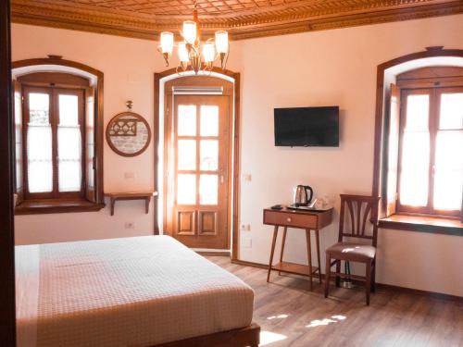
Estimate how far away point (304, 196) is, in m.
4.422
